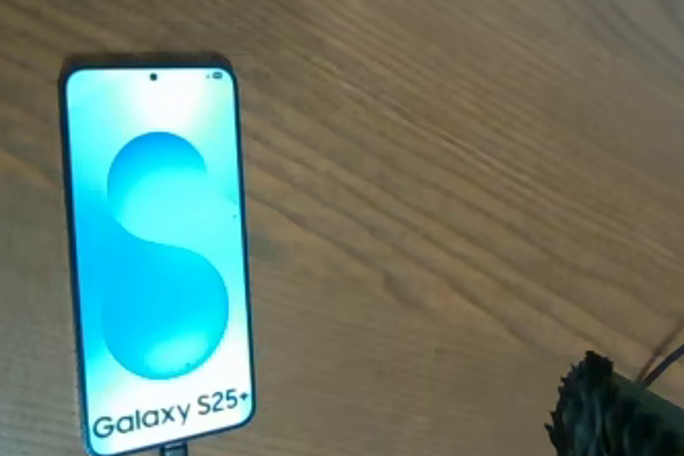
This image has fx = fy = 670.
| gripper advance to level with the phone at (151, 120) (cm) | 18.2 |
| the phone lateral displacement relative to the gripper (cm; use signs: + is right) | -3.7 |
